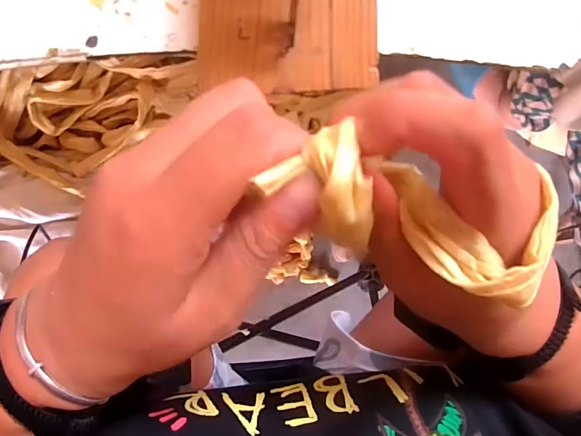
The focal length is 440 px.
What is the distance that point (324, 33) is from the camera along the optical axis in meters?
0.197

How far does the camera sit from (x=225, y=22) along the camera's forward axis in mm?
190

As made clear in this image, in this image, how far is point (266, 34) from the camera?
19.4 cm

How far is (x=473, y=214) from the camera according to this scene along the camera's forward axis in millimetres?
126

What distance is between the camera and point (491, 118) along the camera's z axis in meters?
0.106

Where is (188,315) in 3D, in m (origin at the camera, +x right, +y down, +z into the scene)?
(-0.033, 0.032, 0.141)

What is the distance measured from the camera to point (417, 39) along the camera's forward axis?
9.31 inches

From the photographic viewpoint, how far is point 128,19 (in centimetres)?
21.4

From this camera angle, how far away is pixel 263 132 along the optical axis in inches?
4.82

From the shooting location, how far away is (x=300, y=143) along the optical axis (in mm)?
130
